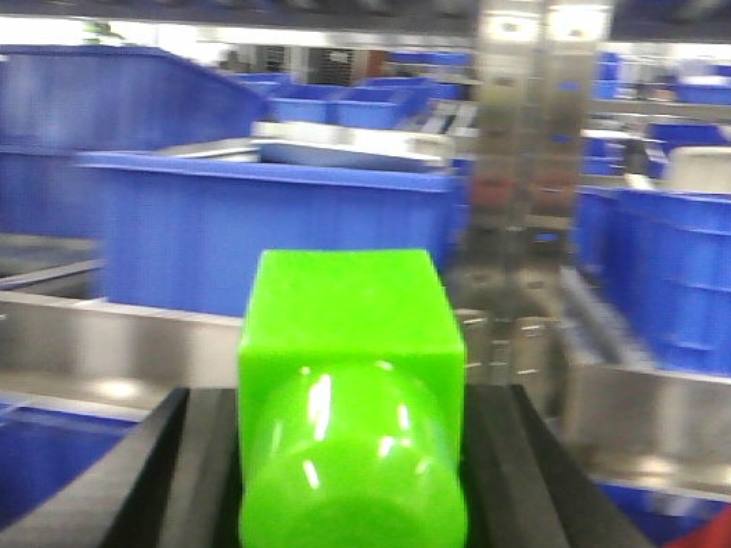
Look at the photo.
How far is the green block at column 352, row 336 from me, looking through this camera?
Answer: 0.096 meters
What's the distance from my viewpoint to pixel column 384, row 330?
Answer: 0.098 meters
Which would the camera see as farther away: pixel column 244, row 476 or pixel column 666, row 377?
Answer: Pixel column 666, row 377
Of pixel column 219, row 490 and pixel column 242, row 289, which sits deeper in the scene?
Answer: Pixel column 242, row 289
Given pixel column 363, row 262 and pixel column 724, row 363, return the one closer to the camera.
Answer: Pixel column 363, row 262
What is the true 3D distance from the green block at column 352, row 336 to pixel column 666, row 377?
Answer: 0.588 meters
